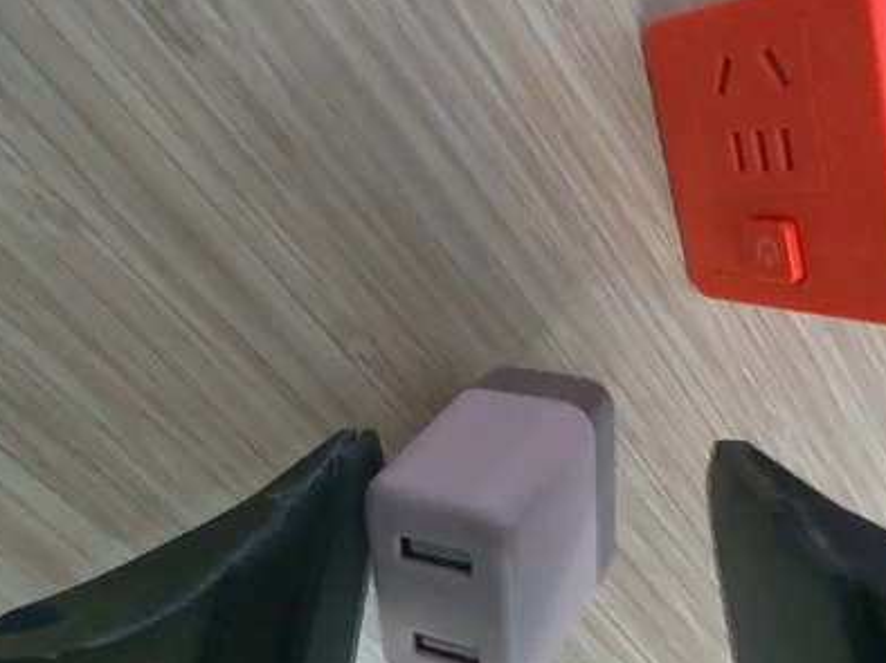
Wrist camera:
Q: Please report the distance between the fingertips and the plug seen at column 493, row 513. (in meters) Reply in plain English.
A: About 0.033 meters.
